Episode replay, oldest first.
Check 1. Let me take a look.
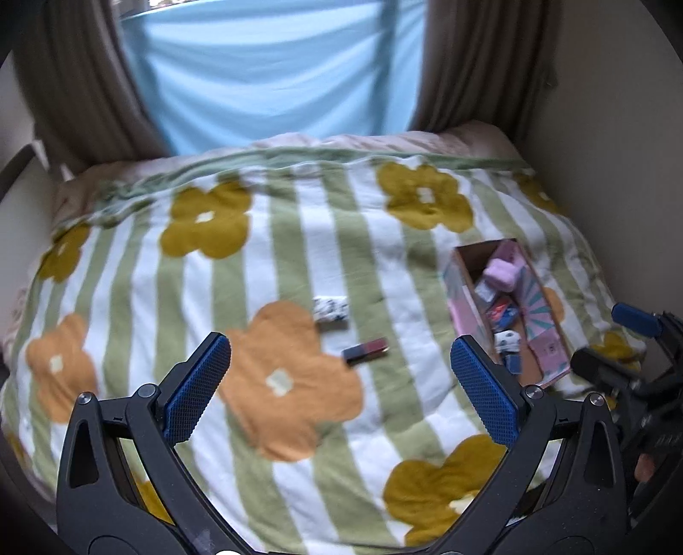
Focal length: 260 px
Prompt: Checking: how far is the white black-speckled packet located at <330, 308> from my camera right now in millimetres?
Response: Looks like 478 mm.

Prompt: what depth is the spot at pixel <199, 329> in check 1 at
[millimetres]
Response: Approximately 440 mm.

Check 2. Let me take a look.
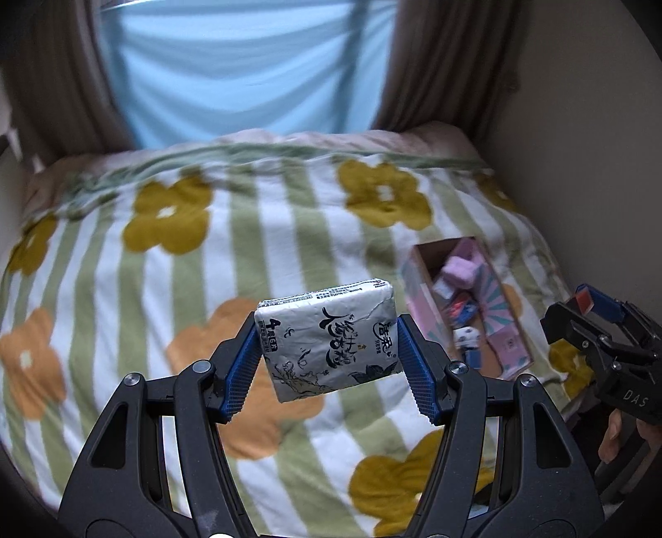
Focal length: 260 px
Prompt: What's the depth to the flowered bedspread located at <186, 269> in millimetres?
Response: Roughly 461 mm.

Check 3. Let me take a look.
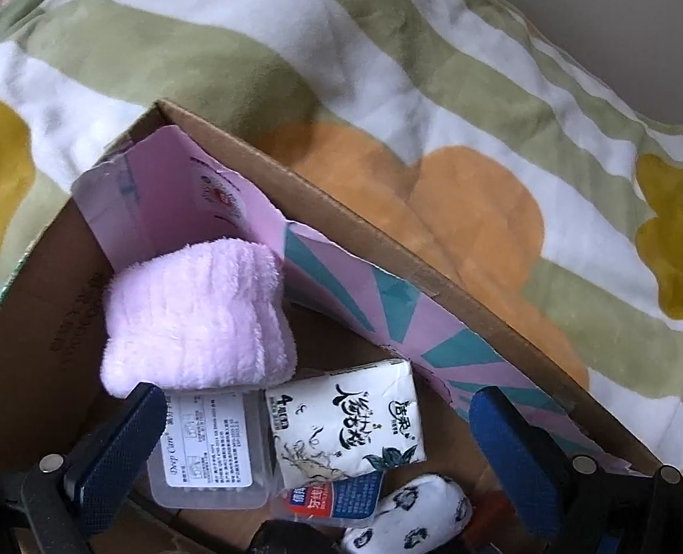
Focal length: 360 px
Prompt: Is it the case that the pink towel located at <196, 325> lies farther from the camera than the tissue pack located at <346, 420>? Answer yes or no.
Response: No.

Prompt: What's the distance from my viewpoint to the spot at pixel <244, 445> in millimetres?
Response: Somewhere near 143 mm.

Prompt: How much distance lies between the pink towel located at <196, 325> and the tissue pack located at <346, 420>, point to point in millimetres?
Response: Best guess: 70 mm.

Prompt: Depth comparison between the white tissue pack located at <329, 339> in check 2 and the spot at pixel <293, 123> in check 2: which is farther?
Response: The spot at pixel <293, 123> in check 2.

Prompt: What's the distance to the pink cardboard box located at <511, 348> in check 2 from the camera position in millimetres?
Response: It's roughly 397 mm from the lens.

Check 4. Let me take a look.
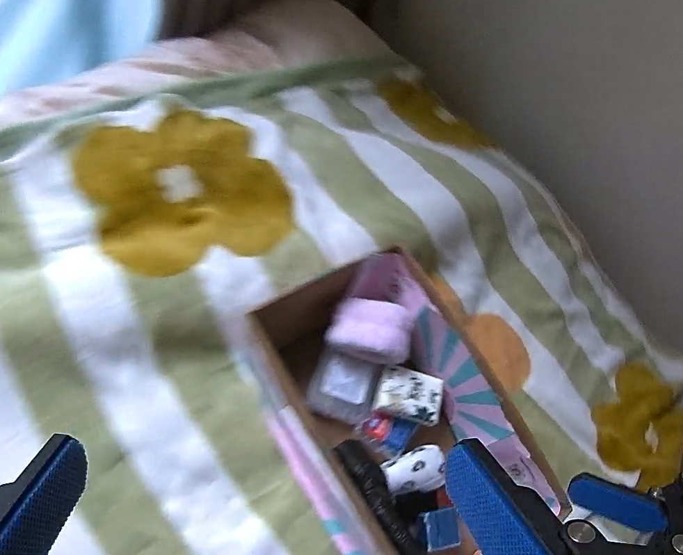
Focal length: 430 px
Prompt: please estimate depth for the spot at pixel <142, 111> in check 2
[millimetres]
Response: Maybe 678 mm.

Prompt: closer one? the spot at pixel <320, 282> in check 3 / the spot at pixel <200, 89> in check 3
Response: Looks like the spot at pixel <320, 282> in check 3.

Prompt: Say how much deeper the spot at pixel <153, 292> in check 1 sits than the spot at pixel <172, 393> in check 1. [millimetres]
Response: It's 394 mm farther away.

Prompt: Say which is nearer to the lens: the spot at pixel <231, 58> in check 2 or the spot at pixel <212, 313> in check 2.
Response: The spot at pixel <212, 313> in check 2 sits closer.

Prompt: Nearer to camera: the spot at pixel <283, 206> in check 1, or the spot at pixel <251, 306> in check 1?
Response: The spot at pixel <251, 306> in check 1, by the look of it.

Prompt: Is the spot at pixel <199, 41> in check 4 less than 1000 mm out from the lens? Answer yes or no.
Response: Yes.

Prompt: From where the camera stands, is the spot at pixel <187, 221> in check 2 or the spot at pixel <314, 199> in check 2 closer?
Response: Pretty sure it's the spot at pixel <187, 221> in check 2.

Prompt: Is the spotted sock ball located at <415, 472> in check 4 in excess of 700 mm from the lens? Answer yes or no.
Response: No.

